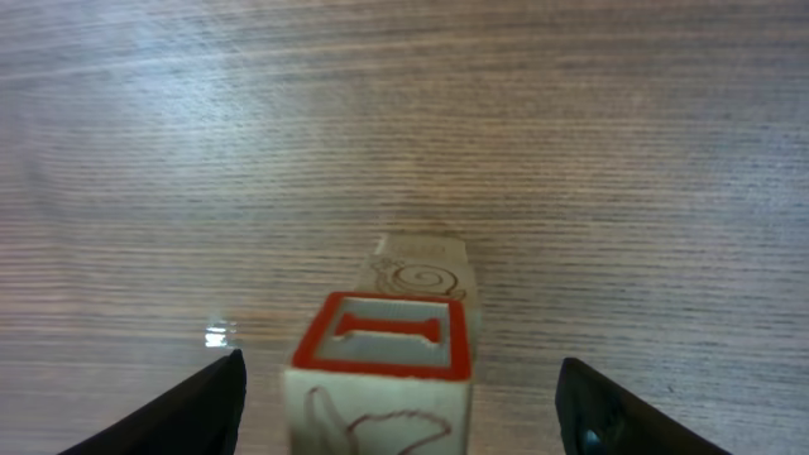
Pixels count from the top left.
Input: Measure the gap from the fingertips to the pale wooden cube located at (377, 374). Roughly is fine.
Output: About 29 millimetres
